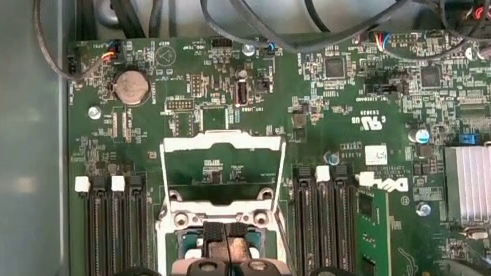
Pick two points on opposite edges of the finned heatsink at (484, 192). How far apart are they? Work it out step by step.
True size ≈ 4.3 cm
Endpoints: (483, 146), (486, 221)
Size in the image = √((486 - 483)² + (221 - 146)²) = 75 px
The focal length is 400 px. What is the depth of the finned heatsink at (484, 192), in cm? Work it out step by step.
Distance = focal length × true size / size in the image = 400 × 4.3 / 75 = 22.9 cm
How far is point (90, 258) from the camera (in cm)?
23.3
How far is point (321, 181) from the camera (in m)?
0.224
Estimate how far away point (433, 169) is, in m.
0.235
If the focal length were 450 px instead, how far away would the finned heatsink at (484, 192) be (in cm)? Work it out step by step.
Distance = focal length × true size / size in the image = 450 × 4.3 / 75 = 25.8 cm
